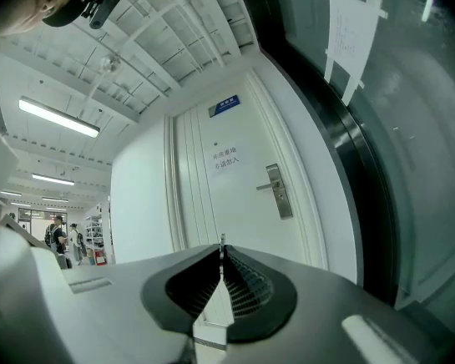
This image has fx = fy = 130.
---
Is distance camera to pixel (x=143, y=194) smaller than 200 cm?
Yep.
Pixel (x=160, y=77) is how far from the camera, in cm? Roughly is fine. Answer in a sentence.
It's about 113 cm away.
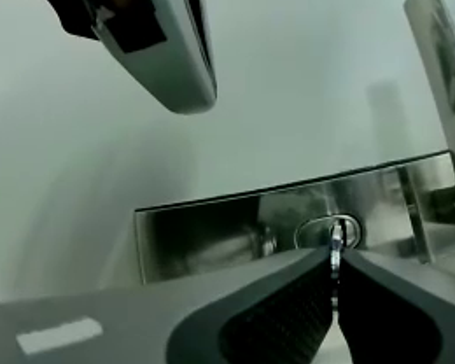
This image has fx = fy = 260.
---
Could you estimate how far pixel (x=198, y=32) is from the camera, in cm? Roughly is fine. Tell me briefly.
About 12 cm.
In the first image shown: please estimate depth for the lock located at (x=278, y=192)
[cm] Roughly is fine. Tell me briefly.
72 cm or so.
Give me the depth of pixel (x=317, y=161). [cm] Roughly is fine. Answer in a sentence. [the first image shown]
That's 63 cm.
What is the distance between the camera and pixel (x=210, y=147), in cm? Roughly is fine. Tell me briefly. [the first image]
Roughly 99 cm.
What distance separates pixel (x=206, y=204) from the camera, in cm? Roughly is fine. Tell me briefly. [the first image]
About 94 cm.
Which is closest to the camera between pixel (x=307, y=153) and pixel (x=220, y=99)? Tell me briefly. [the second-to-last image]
Closer: pixel (x=307, y=153)
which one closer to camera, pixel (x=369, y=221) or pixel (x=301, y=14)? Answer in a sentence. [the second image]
Pixel (x=369, y=221) is nearer.
